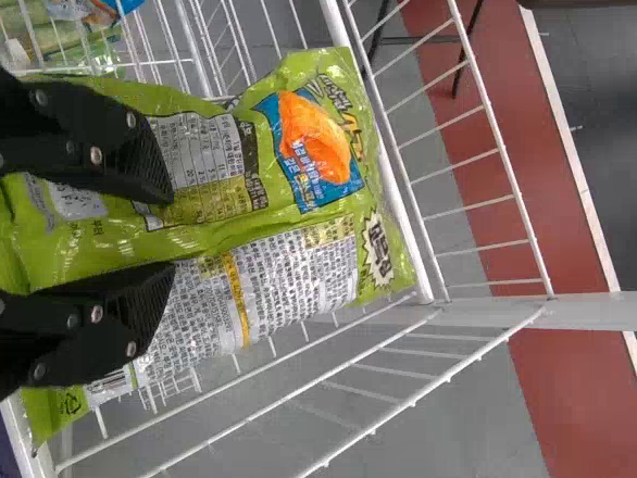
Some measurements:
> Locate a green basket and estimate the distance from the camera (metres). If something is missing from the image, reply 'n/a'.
n/a
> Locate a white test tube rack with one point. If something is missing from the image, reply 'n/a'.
n/a
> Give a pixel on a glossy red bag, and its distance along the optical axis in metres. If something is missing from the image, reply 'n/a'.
n/a
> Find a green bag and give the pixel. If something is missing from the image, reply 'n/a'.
(282, 181)
